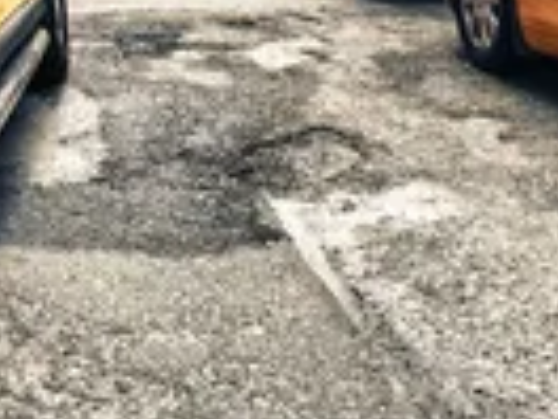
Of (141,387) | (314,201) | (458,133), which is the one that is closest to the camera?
(141,387)

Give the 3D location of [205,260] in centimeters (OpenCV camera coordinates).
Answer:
(-15, 10, 366)

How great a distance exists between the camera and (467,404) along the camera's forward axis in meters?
2.78

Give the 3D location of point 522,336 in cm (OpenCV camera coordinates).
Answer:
(43, 22, 311)

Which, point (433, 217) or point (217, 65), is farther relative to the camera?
point (217, 65)

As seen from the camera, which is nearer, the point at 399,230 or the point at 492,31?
the point at 399,230

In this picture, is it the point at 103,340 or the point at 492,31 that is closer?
the point at 103,340

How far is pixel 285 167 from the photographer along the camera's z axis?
4.55m

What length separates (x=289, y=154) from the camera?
470 cm

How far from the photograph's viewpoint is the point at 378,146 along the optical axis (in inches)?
189

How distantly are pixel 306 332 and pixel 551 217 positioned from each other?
100 centimetres

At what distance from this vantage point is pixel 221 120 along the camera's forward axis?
5229mm

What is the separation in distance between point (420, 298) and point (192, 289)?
0.44 metres

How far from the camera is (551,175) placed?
4403mm

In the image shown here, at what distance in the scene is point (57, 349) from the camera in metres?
3.11

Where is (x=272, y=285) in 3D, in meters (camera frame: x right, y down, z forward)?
(-0.01, 0.15, 3.46)

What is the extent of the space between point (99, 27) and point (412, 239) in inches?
160

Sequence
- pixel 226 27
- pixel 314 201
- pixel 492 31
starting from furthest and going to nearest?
pixel 226 27
pixel 492 31
pixel 314 201

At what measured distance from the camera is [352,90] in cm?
570

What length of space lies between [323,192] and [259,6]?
13.4 feet

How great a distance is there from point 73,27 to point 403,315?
4.68 meters

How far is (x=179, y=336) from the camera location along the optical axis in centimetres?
315

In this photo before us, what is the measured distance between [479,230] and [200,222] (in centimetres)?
62
